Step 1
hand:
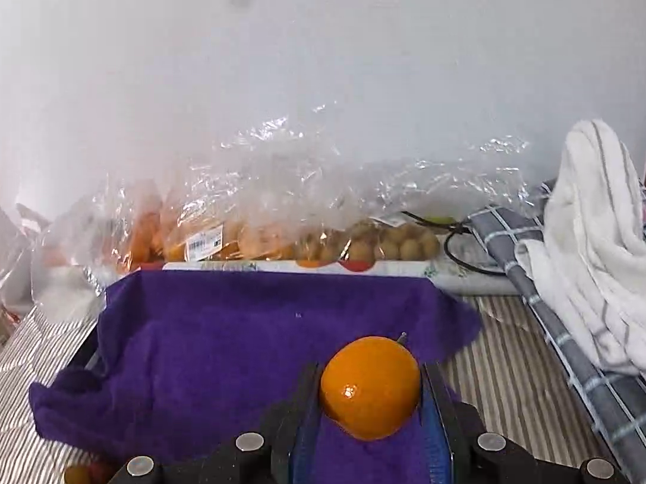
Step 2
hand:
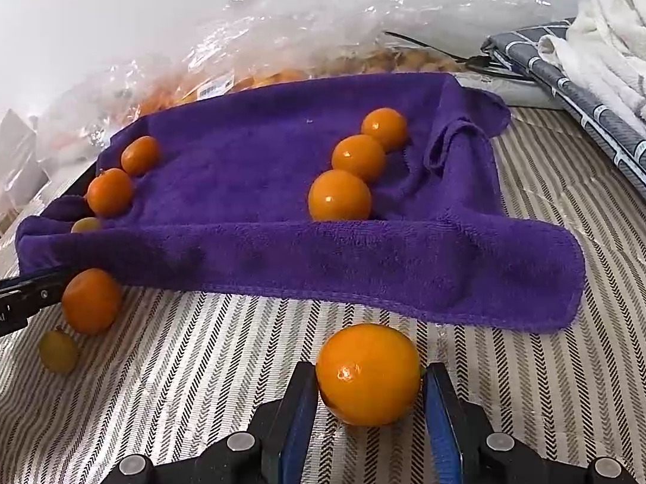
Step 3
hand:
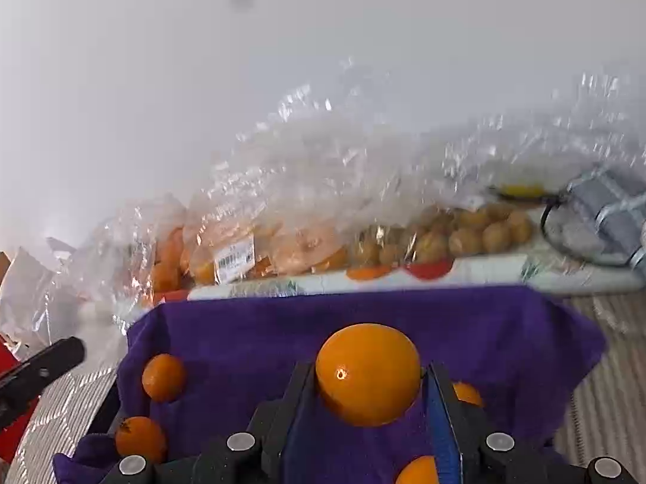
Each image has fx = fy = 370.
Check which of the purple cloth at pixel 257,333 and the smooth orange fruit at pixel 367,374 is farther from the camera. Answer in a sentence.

Of the purple cloth at pixel 257,333 and the smooth orange fruit at pixel 367,374, the one sitting further away is the purple cloth.

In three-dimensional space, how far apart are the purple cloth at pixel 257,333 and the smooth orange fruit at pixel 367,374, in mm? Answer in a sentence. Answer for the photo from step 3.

The direct distance between the purple cloth at pixel 257,333 and the smooth orange fruit at pixel 367,374 works out to 198 millimeters.

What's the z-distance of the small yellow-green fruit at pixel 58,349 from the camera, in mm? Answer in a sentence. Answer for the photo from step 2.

Relative to the camera, the small yellow-green fruit at pixel 58,349 sits at a depth of 141 millimeters.

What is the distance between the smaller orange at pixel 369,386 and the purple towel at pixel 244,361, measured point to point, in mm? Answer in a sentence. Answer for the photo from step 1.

As the crow flies, the smaller orange at pixel 369,386 to the purple towel at pixel 244,361 is 229 millimeters.

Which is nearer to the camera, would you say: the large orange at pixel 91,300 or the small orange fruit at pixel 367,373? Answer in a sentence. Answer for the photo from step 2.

Of the two, the large orange at pixel 91,300 and the small orange fruit at pixel 367,373, the one nearest the camera is the small orange fruit.

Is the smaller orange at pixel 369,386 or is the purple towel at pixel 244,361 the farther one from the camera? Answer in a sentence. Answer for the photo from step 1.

Out of the smaller orange at pixel 369,386 and the purple towel at pixel 244,361, the one further from the camera is the purple towel.

